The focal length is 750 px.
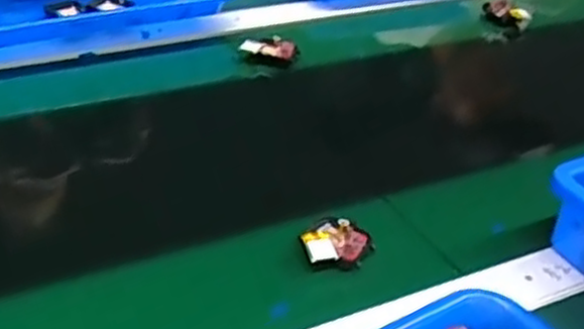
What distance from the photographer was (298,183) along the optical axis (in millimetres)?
1696

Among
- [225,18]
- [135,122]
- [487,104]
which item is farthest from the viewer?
[487,104]

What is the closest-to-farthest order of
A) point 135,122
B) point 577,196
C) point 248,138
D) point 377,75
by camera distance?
1. point 577,196
2. point 135,122
3. point 377,75
4. point 248,138

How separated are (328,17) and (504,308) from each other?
0.456 m

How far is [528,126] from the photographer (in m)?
1.317

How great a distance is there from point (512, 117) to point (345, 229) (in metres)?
0.882

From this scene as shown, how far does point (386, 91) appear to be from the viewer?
1.518 metres

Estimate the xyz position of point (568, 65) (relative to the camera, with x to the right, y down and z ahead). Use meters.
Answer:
(0.610, -0.221, 1.693)

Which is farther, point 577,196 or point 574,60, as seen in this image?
point 574,60

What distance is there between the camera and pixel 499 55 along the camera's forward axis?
1303 millimetres

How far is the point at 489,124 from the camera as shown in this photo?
1.379m

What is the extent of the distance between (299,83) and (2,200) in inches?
28.97

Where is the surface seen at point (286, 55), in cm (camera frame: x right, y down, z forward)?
(-0.5, -10.8, 73.9)

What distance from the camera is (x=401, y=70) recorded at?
1.494 meters

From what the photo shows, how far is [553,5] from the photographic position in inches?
44.02

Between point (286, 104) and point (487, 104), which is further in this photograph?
point (286, 104)

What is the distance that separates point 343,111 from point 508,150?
1.208ft

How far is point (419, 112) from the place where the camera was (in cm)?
149.2

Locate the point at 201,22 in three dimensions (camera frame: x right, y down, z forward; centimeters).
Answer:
(-9.8, -15.3, 79.9)

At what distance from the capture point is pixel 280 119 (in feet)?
5.538

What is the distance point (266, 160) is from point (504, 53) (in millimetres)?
617

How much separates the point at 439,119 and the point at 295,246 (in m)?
1.002

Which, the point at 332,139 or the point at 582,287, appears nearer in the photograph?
the point at 582,287
